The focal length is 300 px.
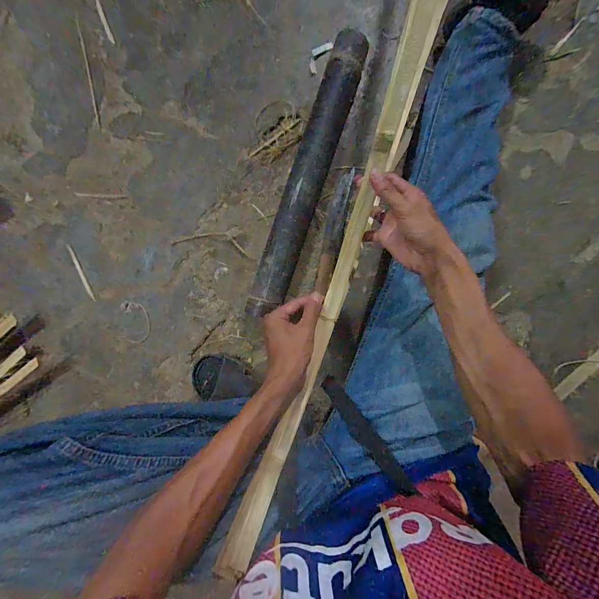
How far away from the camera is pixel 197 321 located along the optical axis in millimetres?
646

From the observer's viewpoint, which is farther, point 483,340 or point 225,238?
point 225,238

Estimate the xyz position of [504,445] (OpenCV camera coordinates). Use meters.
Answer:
(0.205, 0.145, 0.304)

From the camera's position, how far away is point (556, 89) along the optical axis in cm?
62.7

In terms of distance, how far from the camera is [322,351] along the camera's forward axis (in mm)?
434

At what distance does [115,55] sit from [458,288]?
0.799m

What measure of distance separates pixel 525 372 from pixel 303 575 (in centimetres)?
27.5

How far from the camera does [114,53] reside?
0.629 metres

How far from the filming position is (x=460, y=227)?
18.15 inches

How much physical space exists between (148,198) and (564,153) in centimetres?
86.3

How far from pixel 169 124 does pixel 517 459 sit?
0.780 metres

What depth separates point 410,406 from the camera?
40.2 cm

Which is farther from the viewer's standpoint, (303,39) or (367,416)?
(303,39)

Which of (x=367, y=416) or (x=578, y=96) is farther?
(x=578, y=96)

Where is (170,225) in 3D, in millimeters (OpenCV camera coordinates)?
(-268, -154, 632)

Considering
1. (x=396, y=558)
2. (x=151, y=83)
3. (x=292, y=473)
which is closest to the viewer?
(x=396, y=558)

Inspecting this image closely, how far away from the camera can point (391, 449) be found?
1.229 feet

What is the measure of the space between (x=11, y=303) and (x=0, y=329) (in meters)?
0.062

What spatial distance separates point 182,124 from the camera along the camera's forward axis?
627mm

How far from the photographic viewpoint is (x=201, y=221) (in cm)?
63.3

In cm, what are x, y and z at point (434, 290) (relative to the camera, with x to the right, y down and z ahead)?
(16.4, -1.1, 37.0)

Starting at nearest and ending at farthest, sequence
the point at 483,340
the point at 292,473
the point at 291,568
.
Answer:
the point at 291,568
the point at 483,340
the point at 292,473

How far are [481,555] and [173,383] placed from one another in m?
0.583
